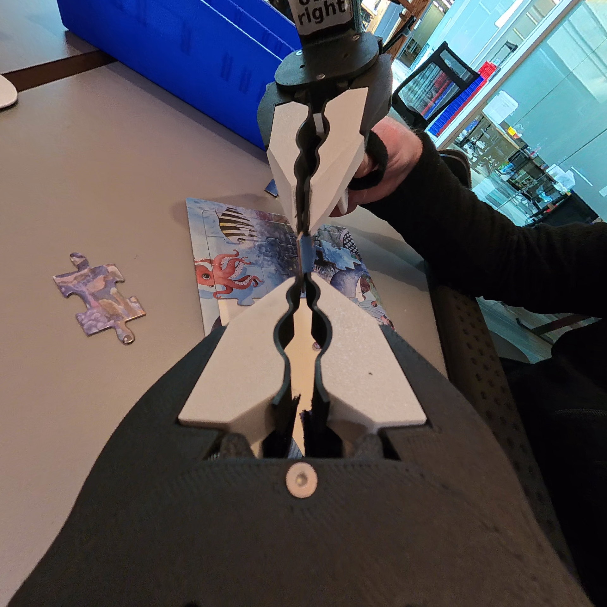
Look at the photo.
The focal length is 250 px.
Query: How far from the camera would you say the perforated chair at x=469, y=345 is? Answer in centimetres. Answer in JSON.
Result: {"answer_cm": 33.3}
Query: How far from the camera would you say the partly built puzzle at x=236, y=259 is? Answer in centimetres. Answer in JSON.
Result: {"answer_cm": 24.2}
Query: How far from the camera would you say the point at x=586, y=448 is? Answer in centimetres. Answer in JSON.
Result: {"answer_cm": 24.8}
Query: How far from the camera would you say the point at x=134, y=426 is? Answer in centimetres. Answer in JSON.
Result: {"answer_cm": 6.3}
